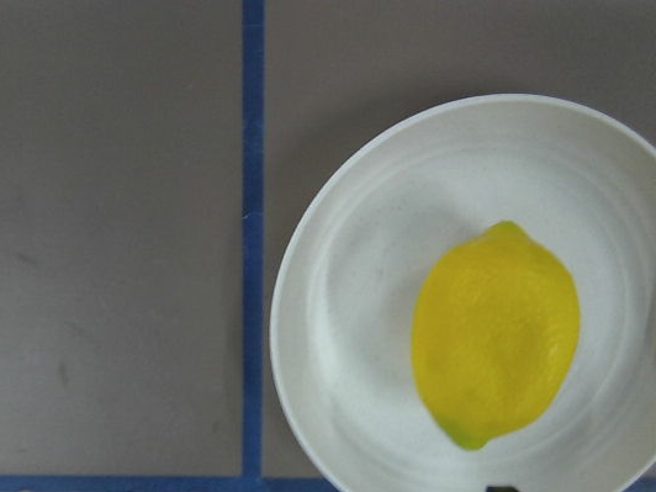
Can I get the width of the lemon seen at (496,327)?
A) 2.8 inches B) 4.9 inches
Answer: A
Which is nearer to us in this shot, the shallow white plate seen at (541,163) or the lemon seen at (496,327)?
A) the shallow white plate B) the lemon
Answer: B
